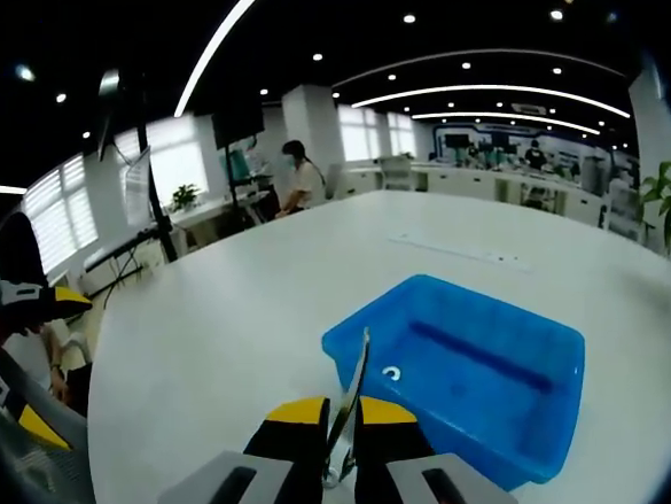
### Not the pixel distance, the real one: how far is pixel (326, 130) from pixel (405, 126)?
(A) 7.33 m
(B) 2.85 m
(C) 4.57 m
(B) 2.85 m

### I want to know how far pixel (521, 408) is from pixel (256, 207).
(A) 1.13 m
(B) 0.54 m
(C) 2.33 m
(C) 2.33 m

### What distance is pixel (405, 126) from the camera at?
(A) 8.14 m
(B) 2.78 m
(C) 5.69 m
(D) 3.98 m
(C) 5.69 m

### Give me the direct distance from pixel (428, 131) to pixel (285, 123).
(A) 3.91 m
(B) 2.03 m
(A) 3.91 m

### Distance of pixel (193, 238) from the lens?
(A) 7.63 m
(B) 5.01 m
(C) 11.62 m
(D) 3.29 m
(D) 3.29 m

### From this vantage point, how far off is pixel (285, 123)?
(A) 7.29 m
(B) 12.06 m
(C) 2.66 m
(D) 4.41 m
(D) 4.41 m

